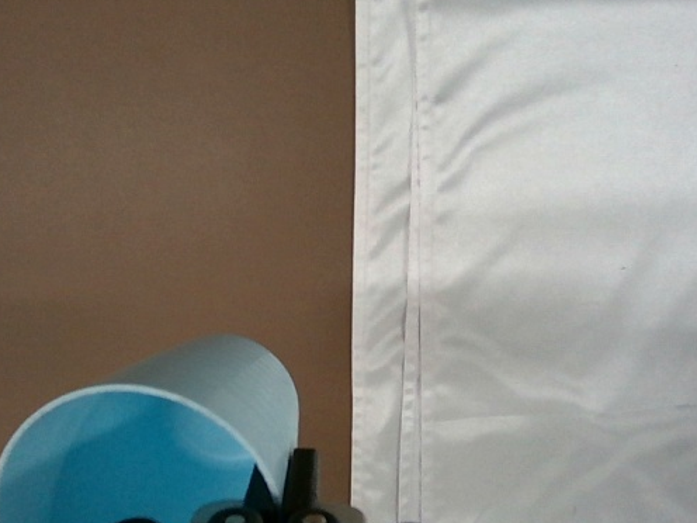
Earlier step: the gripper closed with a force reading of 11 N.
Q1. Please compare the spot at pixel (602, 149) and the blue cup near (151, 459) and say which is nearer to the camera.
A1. The blue cup near (151, 459) is nearer.

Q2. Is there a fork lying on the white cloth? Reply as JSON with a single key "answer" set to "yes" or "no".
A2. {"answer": "no"}

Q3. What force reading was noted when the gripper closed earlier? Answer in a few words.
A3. It was 11 N.

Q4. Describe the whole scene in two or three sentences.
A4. A light blue cup with a brighter blue interior is at the lower left, next to black gripper parts at the bottom edge. Behind it is a plain brown surface, and a white, slightly wrinkled cloth with stitched edges covers the right side.

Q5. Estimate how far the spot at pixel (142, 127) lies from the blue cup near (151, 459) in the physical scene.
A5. That's roughly 12.0 in.

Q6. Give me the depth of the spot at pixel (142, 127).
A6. That's 16.7 in.

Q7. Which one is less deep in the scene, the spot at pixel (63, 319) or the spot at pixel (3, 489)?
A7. The nearer one is the spot at pixel (3, 489).

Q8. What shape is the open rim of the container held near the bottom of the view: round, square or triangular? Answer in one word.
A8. Round

